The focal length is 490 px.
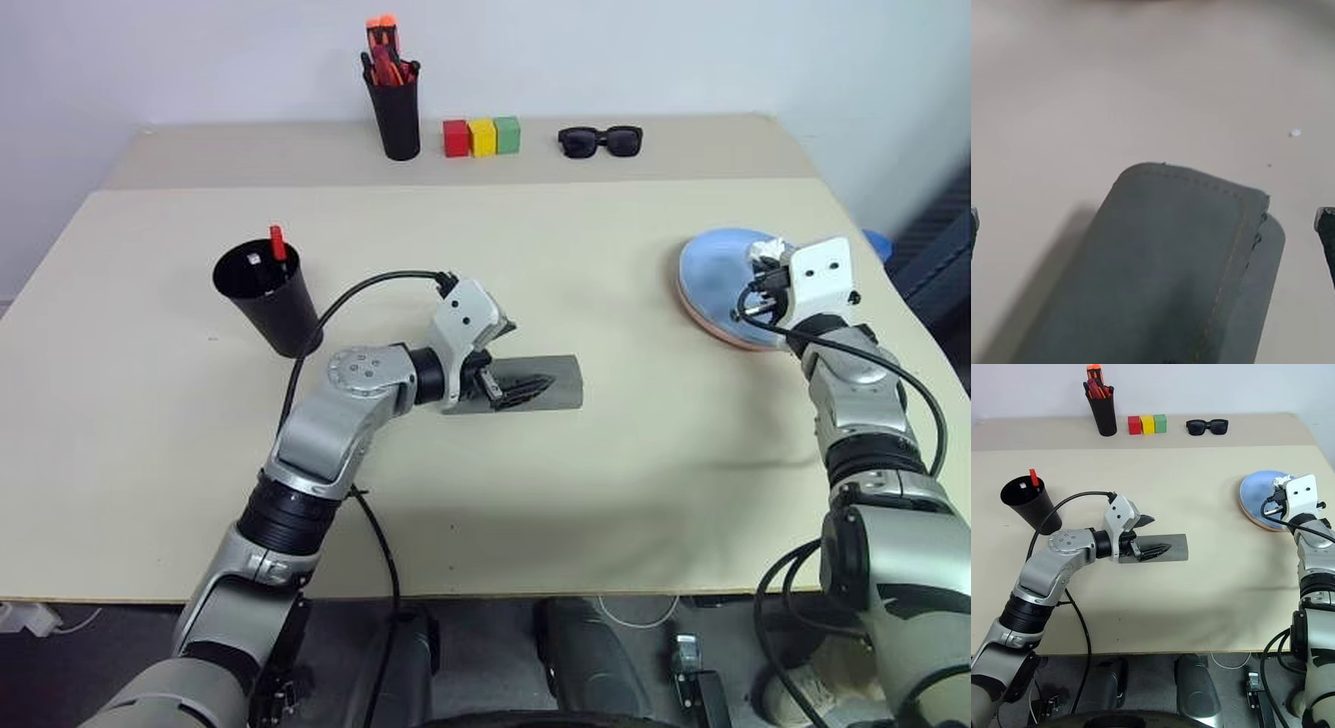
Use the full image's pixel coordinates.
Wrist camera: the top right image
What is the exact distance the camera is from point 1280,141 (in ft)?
0.762

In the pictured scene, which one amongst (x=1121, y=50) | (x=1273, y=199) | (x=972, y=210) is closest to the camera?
(x=972, y=210)

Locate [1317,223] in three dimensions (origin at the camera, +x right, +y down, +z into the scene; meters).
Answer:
(0.035, 0.009, 0.109)

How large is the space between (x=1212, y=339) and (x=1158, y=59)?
17.5 centimetres

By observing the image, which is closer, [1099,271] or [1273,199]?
[1099,271]

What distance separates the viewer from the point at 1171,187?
6.46 inches

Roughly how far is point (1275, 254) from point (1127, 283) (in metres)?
0.048

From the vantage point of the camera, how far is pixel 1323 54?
0.949 feet

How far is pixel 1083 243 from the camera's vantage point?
0.506 ft

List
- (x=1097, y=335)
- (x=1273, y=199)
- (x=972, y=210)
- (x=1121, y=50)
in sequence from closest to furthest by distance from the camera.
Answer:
(x=972, y=210) < (x=1097, y=335) < (x=1273, y=199) < (x=1121, y=50)

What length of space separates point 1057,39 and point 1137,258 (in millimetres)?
168

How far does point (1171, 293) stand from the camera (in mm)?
136

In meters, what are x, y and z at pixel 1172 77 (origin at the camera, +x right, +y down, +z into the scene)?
(0.009, -0.054, 0.257)

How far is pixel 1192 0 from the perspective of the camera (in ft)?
1.034

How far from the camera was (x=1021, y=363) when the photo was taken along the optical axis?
123mm

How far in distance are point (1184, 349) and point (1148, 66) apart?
6.74 inches

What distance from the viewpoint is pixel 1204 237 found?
0.150 m

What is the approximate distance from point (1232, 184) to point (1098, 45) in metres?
0.139

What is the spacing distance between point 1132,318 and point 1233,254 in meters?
0.036

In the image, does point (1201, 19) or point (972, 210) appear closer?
point (972, 210)

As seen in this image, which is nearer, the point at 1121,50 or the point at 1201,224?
the point at 1201,224

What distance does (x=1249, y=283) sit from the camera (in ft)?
0.473

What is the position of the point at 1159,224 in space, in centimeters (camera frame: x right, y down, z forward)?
(0.2, 1.3, 15.2)
